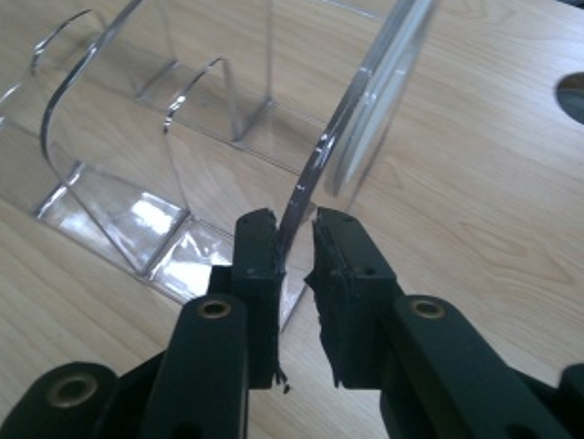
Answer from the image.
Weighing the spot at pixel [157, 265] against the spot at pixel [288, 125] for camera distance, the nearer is the spot at pixel [157, 265].
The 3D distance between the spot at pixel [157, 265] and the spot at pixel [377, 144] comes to 6.0 inches.
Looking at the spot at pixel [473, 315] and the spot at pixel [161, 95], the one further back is the spot at pixel [161, 95].
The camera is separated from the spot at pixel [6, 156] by 9.8 inches.
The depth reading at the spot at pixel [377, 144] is 10.3 inches.
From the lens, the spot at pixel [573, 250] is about 9.3 inches away.
